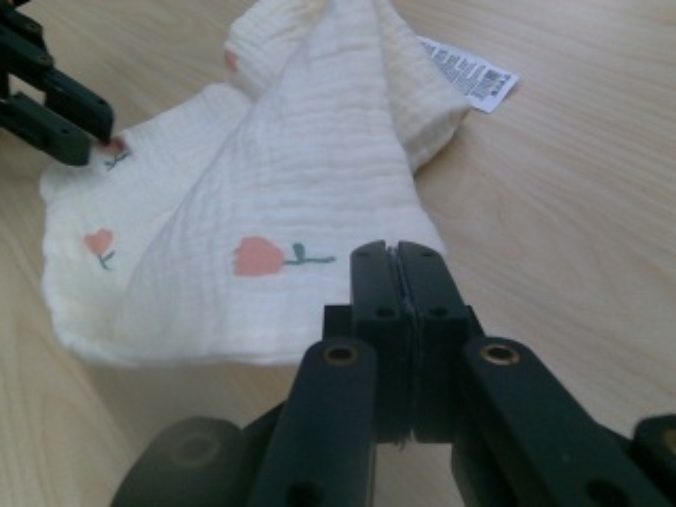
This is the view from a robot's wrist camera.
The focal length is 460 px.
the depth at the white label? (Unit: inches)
9.5
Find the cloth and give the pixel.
(263, 221)
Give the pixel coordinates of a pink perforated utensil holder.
not visible
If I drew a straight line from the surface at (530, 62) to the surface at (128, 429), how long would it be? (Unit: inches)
9.8
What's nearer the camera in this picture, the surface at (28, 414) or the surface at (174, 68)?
surface at (28, 414)
